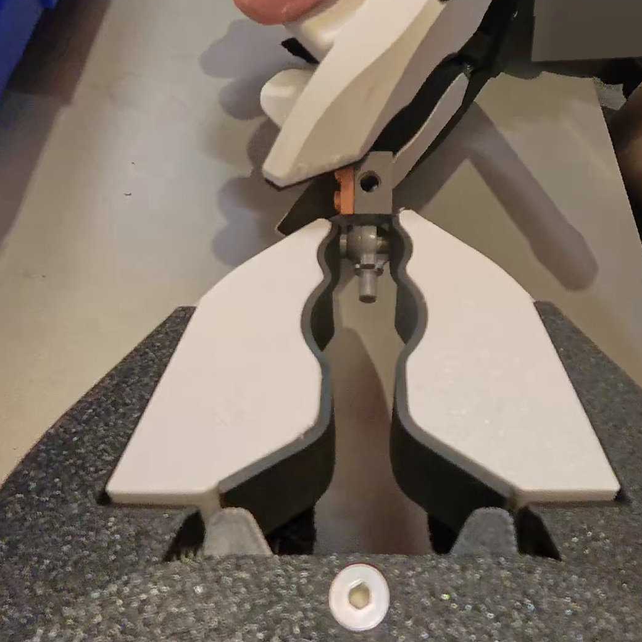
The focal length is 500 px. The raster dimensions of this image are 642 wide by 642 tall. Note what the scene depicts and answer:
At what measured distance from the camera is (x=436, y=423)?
0.073 metres

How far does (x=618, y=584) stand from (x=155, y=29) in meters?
0.252

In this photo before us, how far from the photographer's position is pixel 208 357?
0.087m

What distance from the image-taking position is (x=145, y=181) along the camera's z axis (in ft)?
0.621

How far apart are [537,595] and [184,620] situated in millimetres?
35

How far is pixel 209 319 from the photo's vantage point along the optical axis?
9.5 cm

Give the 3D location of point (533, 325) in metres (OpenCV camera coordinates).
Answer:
(0.039, 0.000, 0.088)

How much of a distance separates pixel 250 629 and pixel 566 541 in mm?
36

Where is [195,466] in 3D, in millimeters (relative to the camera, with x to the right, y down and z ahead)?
(-16, 18, 71)

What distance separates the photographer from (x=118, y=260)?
17.6cm

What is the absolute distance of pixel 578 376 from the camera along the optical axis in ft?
0.256

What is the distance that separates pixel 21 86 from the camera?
0.619ft

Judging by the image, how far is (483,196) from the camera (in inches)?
9.31

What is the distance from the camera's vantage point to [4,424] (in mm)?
151

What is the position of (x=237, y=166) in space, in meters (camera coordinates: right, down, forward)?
(-0.034, -0.066, 0.203)
